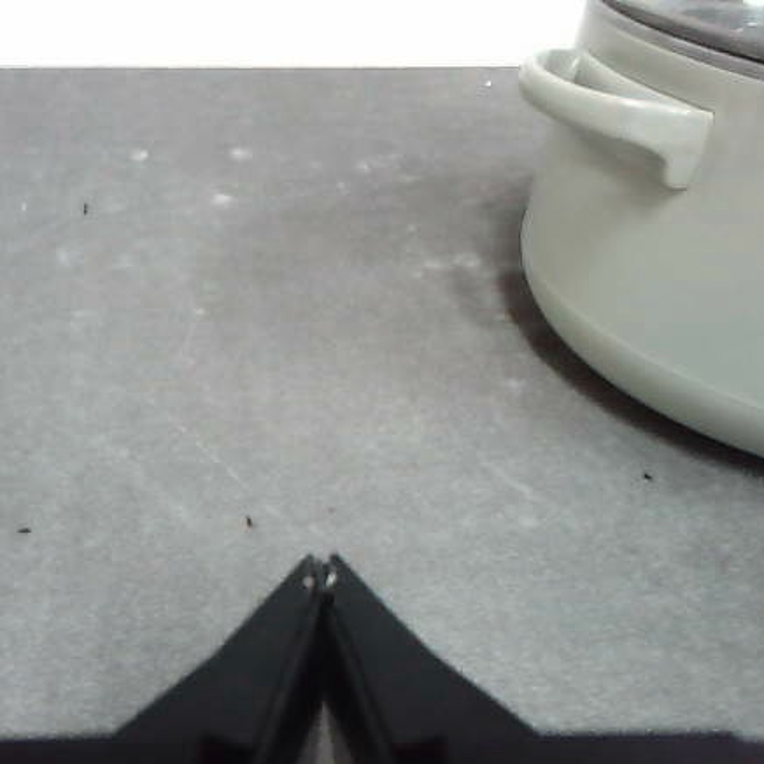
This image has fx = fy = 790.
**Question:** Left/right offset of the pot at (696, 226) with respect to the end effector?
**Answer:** Right: 12.1 cm.

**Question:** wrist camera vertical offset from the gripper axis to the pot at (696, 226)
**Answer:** Up: 3.9 cm.

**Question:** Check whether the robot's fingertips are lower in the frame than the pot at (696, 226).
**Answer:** Yes.

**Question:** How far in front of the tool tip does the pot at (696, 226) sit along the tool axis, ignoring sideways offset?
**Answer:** Around 16.2 cm.

